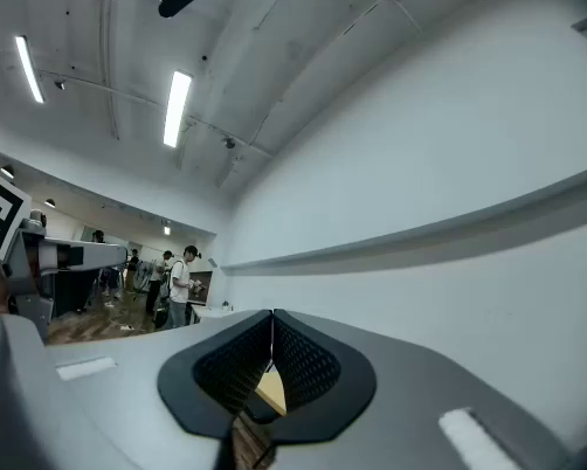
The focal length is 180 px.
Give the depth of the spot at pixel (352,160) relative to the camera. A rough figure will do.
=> about 118 centimeters
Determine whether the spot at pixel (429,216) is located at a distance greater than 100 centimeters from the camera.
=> nope
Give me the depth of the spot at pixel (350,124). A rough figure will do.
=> about 129 centimeters
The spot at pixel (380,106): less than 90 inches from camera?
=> yep
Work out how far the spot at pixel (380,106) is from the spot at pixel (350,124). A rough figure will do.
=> about 29 centimeters
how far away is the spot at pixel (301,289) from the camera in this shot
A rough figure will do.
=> about 149 centimeters
